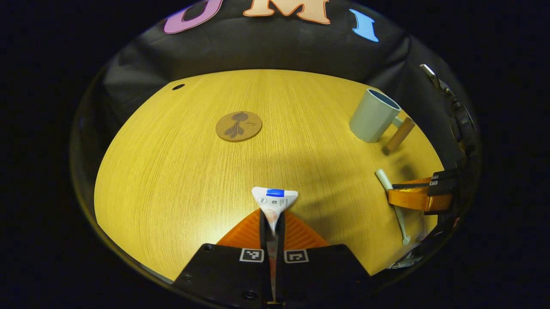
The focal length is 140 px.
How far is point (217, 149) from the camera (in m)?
0.189
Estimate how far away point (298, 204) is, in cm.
14.7
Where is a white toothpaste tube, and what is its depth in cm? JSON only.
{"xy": [275, 199], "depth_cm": 13.7}
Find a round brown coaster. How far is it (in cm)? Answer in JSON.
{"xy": [239, 125], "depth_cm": 21.6}
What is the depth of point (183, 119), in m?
0.232
